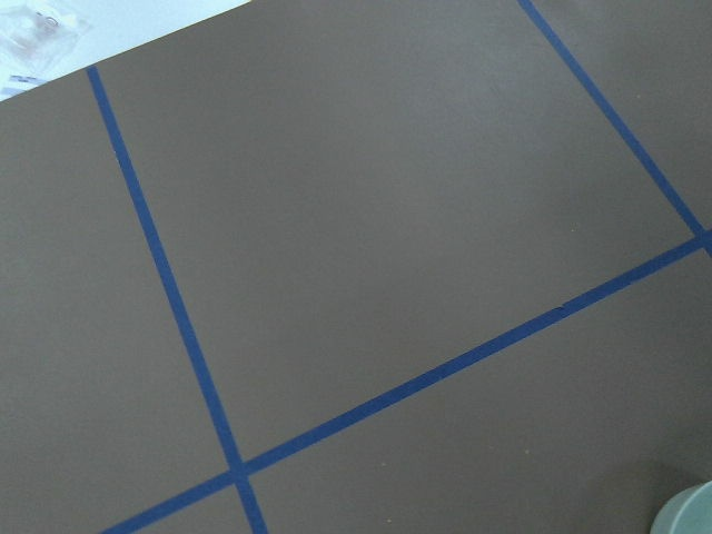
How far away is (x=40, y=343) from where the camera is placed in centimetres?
40.7

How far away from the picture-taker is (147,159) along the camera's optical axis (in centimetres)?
45.4

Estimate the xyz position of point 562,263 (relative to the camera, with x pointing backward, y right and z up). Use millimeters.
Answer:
(-417, 167, 5)

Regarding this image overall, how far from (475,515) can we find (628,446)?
4.83 inches

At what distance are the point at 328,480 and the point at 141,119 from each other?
0.349 meters

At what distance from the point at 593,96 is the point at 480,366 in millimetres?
267

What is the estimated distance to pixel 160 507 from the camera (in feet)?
1.212

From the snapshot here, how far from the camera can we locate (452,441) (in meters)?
0.379

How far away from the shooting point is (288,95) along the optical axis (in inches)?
18.52

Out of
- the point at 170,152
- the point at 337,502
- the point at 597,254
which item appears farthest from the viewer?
the point at 170,152

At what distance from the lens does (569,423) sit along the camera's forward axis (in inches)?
14.98

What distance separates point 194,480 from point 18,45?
51.6 centimetres

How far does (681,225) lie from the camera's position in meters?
0.424

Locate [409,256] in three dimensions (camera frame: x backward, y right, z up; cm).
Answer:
(-42.2, 4.4, 1.0)

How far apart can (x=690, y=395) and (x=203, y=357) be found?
14.56 inches

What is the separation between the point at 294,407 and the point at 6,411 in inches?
8.69

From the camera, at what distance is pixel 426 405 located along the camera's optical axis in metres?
0.387

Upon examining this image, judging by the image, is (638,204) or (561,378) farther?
(638,204)

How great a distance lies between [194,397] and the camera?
392mm

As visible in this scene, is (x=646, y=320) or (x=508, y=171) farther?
(x=508, y=171)

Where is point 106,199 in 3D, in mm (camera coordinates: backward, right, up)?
(-443, -214, 60)

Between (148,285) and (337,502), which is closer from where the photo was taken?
(337,502)

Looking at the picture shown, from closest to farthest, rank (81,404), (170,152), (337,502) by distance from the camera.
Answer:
(337,502)
(81,404)
(170,152)
